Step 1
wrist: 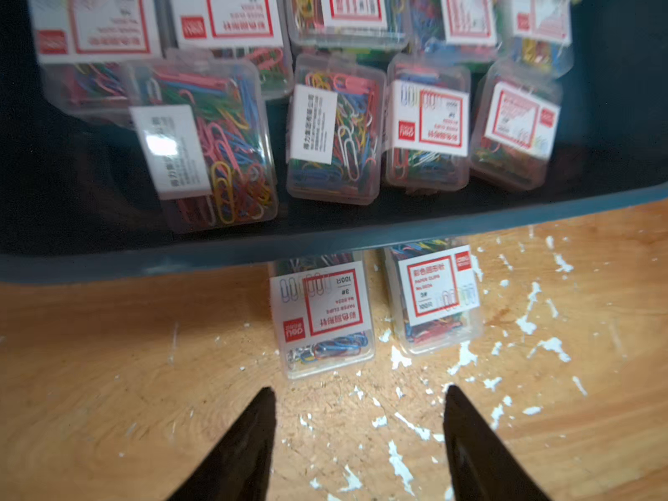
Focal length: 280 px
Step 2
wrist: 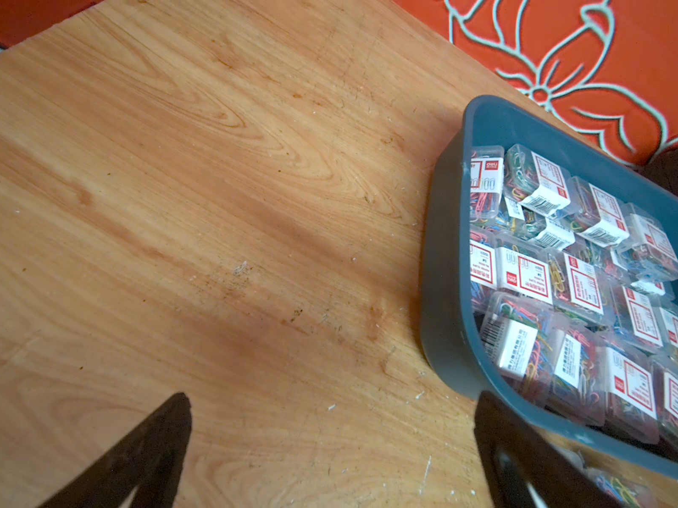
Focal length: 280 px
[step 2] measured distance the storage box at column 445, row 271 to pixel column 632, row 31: 46.3cm
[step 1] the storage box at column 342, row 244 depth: 10.3cm
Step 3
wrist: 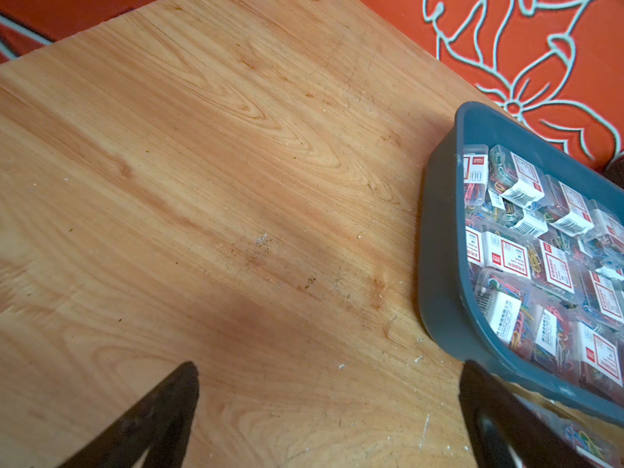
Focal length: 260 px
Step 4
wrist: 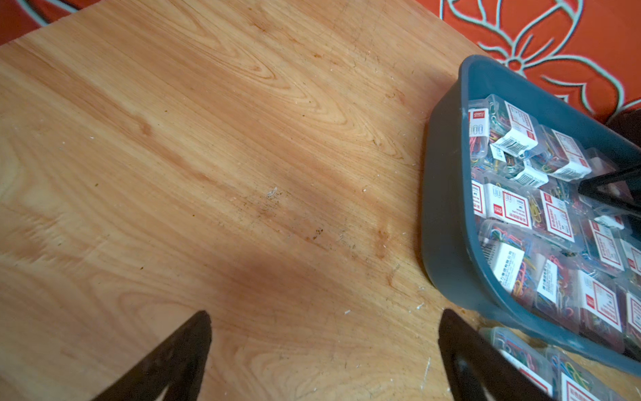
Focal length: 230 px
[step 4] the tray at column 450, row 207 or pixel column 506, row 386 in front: pixel column 506, row 386
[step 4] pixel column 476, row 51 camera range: 39.6cm
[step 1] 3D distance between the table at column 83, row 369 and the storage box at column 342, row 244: 15.2cm
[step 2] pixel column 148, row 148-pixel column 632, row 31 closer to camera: pixel column 148, row 148
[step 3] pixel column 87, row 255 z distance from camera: 17.1cm
